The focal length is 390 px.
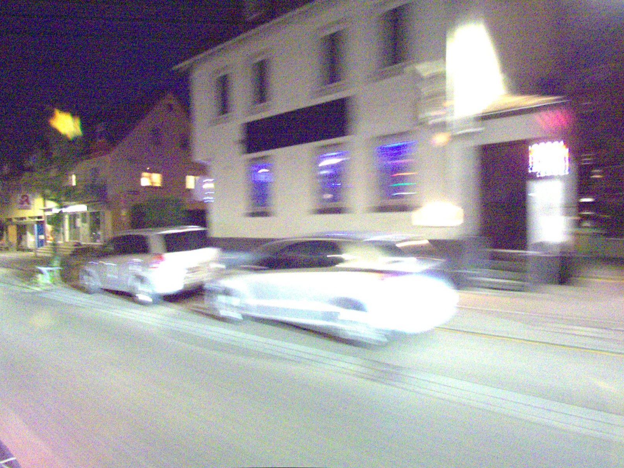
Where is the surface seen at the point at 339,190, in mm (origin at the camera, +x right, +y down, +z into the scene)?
(703, -1105, 10354)

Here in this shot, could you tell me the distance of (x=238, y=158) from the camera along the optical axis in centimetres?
1266

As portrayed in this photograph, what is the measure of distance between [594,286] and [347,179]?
565cm

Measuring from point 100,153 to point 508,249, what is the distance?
25150 millimetres

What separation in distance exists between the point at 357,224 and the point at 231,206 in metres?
4.85

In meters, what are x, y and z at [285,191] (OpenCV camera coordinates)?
(-0.81, -1.21, 11.47)

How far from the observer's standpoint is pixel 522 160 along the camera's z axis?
12590mm

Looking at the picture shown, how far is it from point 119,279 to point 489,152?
9.36m

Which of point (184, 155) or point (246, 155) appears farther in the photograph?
point (184, 155)

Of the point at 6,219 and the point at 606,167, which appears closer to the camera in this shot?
the point at 606,167

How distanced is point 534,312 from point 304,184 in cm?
644

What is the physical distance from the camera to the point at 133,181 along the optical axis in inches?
1043

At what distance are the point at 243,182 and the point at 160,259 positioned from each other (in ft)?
17.6

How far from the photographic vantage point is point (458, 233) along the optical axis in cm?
856

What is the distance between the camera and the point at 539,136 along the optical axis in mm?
7976

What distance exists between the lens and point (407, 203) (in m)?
9.27

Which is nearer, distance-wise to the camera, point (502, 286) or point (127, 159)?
point (502, 286)

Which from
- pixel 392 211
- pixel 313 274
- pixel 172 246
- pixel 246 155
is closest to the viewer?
pixel 313 274

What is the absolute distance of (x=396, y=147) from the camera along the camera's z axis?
959 cm

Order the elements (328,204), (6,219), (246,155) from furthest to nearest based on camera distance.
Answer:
1. (6,219)
2. (246,155)
3. (328,204)

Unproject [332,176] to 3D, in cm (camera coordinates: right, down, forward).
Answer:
(55, -151, 1053)

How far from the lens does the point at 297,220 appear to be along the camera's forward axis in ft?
36.8

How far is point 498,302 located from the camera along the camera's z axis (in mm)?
7402
